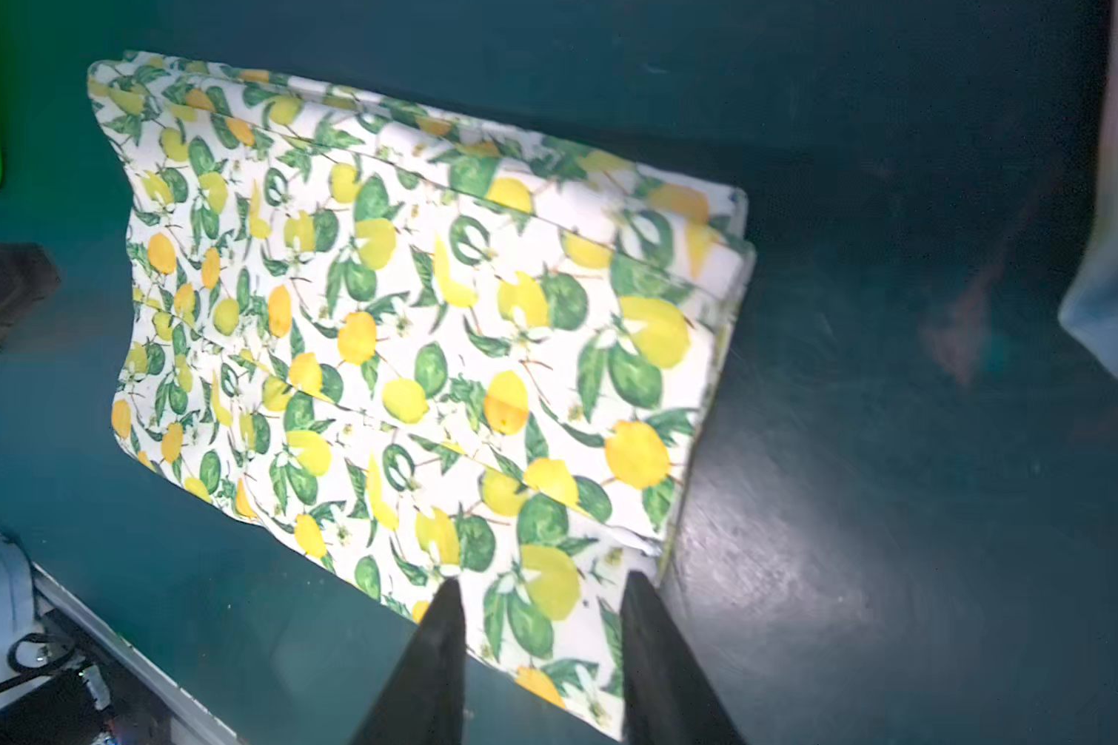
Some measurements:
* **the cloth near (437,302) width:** 0.204 m.
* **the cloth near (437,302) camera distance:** 0.194 m.
